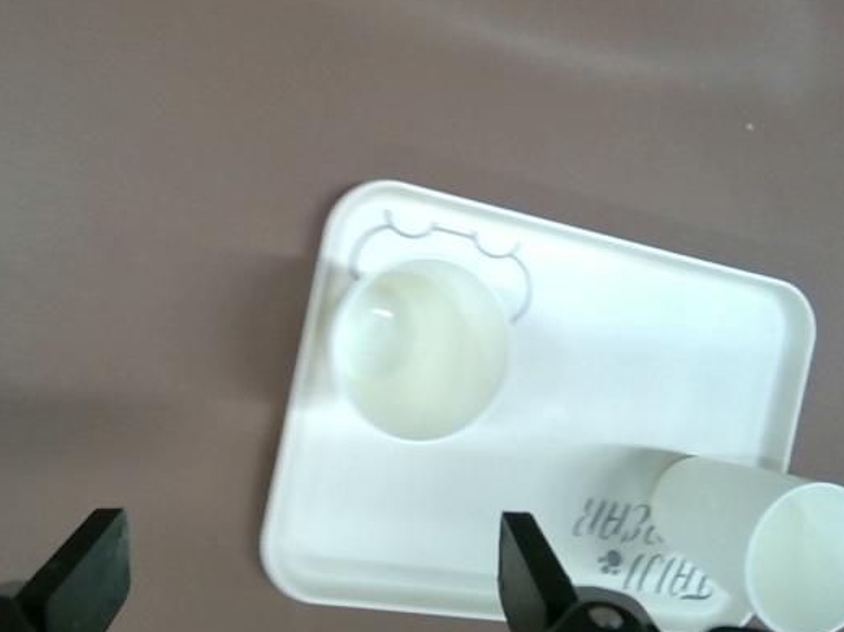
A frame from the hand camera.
Given that the tray at (652, 356) won't move, must the cup go left or right to reach it?
Answer: left
Should the gripper go down or up in the frame to narrow its gap to the tray at (652, 356)?
Answer: up
in the photo, does the cup have to go down or up to get to the tray at (652, 356)?
Answer: up
